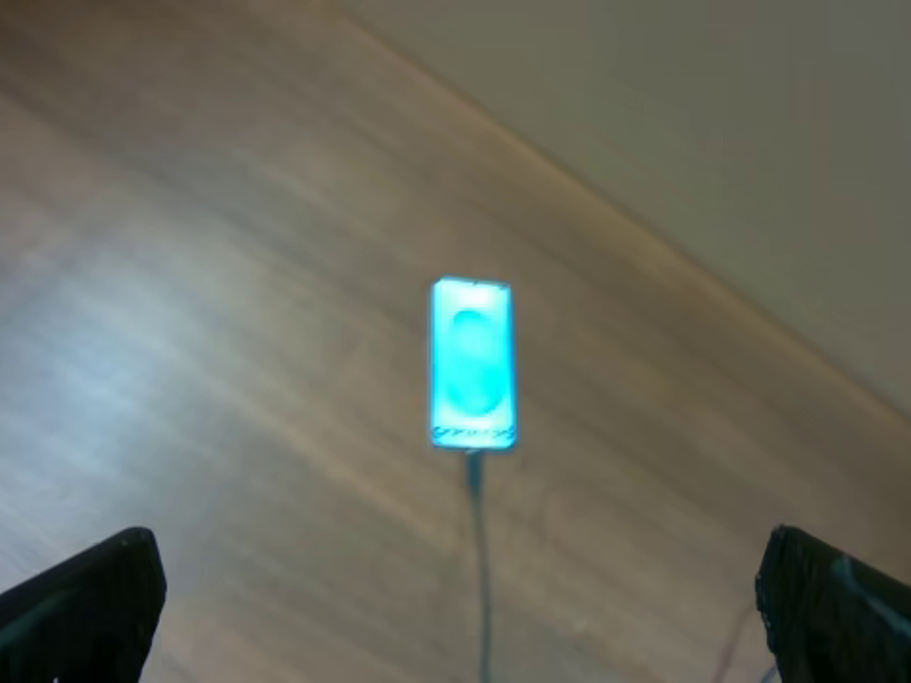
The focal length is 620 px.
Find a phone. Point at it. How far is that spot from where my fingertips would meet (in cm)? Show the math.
Where the fingertips would meet: pixel (460, 561), depth ≈ 9.5 cm
Phone: pixel (471, 353), depth ≈ 52.5 cm
Ahead = object depth - fingertip depth = 52.5 - 9.5 = 43.0 cm
Right of the fingertips ≈ 0.5 cm
Down from the fingertips ≈ -2.5 cm
Straight-line distance = sqrt(ahead^2 + right^2 + down^2) = sqrt(43.0^2 + 0.5^2 + (-2.5)^2) = 43.1 cm
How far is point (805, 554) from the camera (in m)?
0.085
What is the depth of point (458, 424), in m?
0.499
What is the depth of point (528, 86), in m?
0.584
